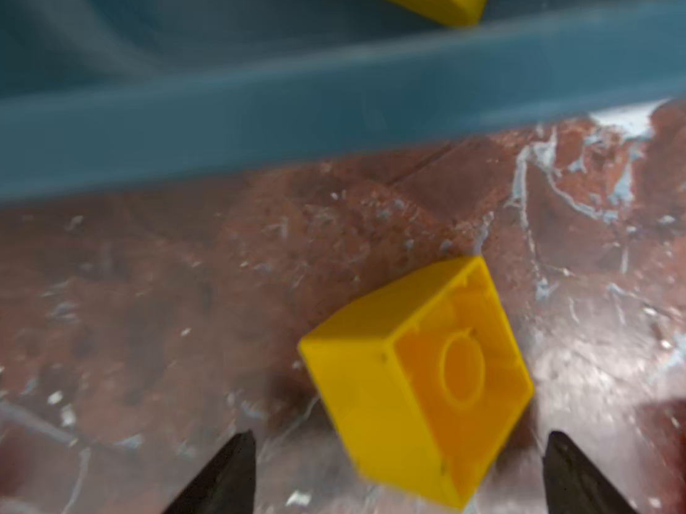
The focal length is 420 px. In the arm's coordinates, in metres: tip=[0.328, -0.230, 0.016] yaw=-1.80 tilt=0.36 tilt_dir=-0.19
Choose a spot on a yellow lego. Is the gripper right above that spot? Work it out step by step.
Yellow lego: at (418, 378)
Going straight down, the gripper lands at: (395, 438)
Gap right in the picture ≈ 0.005 m
Gap up in the picture ≈ 0.026 m
Picture right, in the arm's axes = (cos(yaw), sin(yaw)) = (cos(-1.80), sin(-1.80)) = (-0.227, -0.974)
Picture up, in the arm's axes = (-sin(yaw), cos(yaw)) = (0.974, -0.227)
Move = gap right × picture right + gap up × picture up = 0.005 × (-0.227, -0.974) + 0.026 × (0.974, -0.227) = (0.024, -0.011) m
New position = tip + move = (0.328, -0.230) + (0.024, -0.011) = (0.352, -0.241) m
Length of the move = √(0.024² + (-0.011)²) = 0.026 m
Lined up (within 0.02 m)? 0.026 ≥ 0.02, so no
